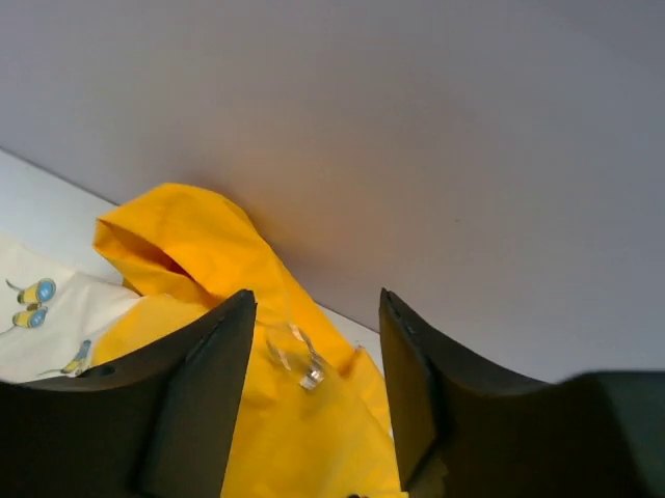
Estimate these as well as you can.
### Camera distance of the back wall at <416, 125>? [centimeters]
That's 22.8cm.

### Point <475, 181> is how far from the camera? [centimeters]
Somewhere near 24.4cm.

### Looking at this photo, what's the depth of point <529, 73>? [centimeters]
Looks like 19.2cm.

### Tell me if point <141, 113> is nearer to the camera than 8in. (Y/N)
N

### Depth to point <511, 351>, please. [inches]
Looks like 14.3in.

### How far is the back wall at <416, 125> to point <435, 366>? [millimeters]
I'd say 178mm.

